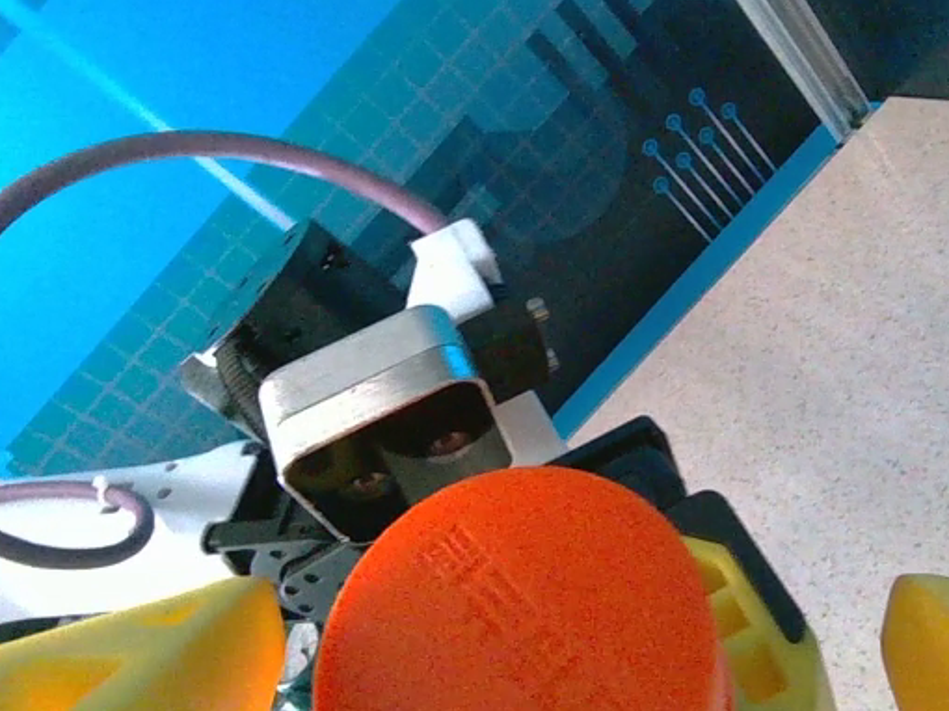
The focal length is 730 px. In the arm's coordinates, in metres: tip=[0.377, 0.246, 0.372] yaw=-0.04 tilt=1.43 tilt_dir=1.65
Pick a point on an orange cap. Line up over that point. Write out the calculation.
Orange cap: at (520, 624)
Spot straight below the gripper: (581, 613)
Gap right in the picture ≈ -0.001 m
Gap up in the picture ≈ -0.007 m
Picture right, in the arm's axes = (cos(yaw), sin(yaw)) = (cos(-0.04), sin(-0.04)) = (0.999, -0.040)
Picture up, in the arm's axes = (-sin(yaw), cos(yaw)) = (0.040, 0.999)
Move = gap right × picture right + gap up × picture up = -0.001 × (0.999, -0.040) + (-0.007) × (0.040, 0.999) = (-0.001, -0.007) m
Target = tip + move = (0.377, 0.246) + (-0.001, -0.007) = (0.376, 0.239) m
Distance to move = √((-0.001)² + (-0.007)²) = 0.007 m
Lined up before the move (within 0.02 m)? 0.007 < 0.02, so yes
